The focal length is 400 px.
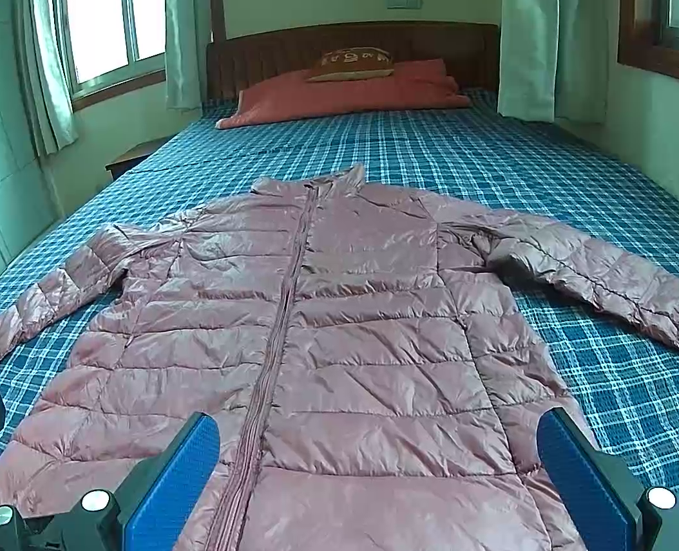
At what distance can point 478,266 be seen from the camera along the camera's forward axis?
454mm

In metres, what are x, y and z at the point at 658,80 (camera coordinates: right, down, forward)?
(0.761, -0.514, 0.650)

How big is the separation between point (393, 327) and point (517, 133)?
100.8 centimetres

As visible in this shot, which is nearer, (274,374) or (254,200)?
(274,374)

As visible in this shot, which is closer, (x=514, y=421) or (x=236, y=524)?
(x=236, y=524)

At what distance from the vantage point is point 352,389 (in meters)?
0.316

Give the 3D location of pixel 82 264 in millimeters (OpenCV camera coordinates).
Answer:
(-397, -25, 516)

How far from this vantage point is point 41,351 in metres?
0.413

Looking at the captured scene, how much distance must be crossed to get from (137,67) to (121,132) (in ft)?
1.326

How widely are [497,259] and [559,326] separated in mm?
110

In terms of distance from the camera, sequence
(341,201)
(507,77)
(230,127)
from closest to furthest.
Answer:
(341,201)
(507,77)
(230,127)

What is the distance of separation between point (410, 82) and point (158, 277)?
4.561 ft

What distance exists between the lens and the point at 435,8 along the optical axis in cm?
168.3

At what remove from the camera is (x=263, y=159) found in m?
1.031

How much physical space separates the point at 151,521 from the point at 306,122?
1467mm

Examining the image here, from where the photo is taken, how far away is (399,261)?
0.480 m

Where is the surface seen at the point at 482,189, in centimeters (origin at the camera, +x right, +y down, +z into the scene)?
(26.3, -16.4, 69.2)

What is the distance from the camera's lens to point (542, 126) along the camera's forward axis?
1.194 meters

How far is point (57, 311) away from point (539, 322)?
2.049 feet

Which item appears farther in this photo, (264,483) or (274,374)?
(274,374)

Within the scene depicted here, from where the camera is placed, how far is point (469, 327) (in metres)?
0.366

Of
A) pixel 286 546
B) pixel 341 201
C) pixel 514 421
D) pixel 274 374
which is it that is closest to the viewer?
pixel 286 546

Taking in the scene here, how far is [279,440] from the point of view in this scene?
272mm
